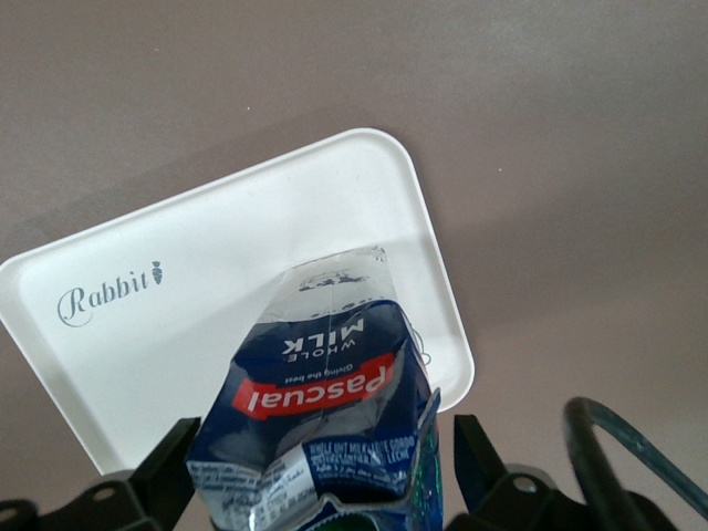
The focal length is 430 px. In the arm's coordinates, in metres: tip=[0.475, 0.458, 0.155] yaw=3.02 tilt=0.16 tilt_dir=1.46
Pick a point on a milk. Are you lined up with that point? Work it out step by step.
Milk: at (331, 410)
Going straight down, the gripper lands at: (339, 292)
Error right in the image ≈ 0.003 m
Error up in the image ≈ 0.026 m, after correcting for the viewing angle (in raw pixels, the point is below the landing spot)
Image right, in the arm's axes = (cos(yaw), sin(yaw)) = (cos(3.02), sin(3.02)) = (-0.993, 0.121)
Image up, in the arm's axes = (-sin(yaw), cos(yaw)) = (-0.121, -0.993)
Move = error right * image right + error up * image up = 0.003 * (-0.993, 0.121) + 0.026 * (-0.121, -0.993) = (-0.006, -0.025) m
Goal = tip + move = (0.475, 0.458) + (-0.006, -0.025) = (0.469, 0.433) m
Distance to move = sqrt((-0.006)^2 + (-0.025)^2) = 0.026 m
Lined up (within 0.02 m)? 0.026 >= 0.02, so no
